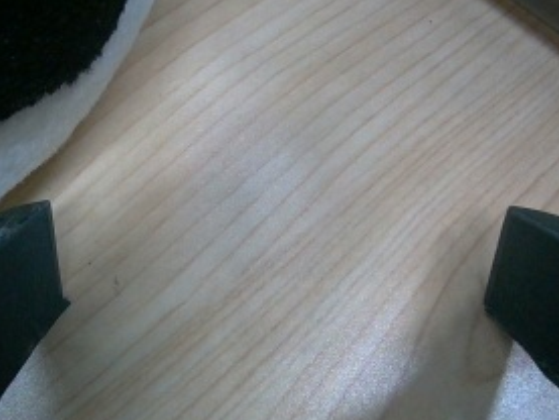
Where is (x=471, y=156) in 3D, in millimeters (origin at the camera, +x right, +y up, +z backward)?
(48, 14, -117)

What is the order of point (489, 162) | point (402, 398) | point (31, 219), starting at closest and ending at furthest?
point (31, 219)
point (402, 398)
point (489, 162)

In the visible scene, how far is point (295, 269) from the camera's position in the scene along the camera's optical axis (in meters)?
0.10

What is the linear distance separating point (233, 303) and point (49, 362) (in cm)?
4.0

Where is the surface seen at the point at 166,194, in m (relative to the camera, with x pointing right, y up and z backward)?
(-0.028, 0.004, -0.104)

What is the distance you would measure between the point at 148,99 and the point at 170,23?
29 mm

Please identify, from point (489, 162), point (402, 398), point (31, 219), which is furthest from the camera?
point (489, 162)

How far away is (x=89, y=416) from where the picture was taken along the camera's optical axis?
0.08m

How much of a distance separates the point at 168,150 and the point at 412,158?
6.2cm

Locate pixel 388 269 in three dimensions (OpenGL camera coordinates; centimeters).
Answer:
(2.4, -1.3, -10.2)

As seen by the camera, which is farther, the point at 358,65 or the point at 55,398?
the point at 358,65

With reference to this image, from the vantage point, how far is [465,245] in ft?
0.35

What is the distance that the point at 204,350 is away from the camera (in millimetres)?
91

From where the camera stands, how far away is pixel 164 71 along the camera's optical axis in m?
0.12

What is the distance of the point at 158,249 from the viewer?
9.8 cm

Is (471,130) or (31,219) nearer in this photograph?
(31,219)

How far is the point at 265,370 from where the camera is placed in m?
0.09

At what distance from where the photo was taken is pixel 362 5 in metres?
0.14

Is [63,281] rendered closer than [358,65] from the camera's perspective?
Yes

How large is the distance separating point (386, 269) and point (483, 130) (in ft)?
0.16

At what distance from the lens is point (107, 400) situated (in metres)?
0.09

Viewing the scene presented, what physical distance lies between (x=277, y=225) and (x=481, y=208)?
5.0 cm

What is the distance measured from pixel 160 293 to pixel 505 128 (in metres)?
0.10
